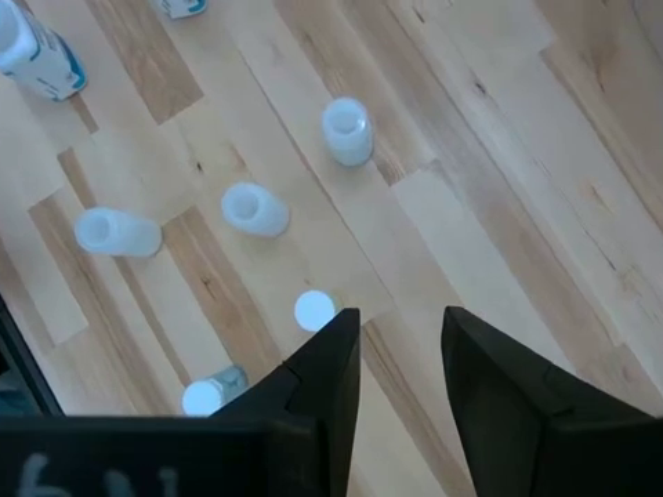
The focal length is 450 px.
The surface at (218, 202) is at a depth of 37 cm.
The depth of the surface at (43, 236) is 39 cm.
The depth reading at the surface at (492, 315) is 34 cm.
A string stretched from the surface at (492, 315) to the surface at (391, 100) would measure 19 cm.
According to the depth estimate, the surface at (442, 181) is 35 cm from the camera.
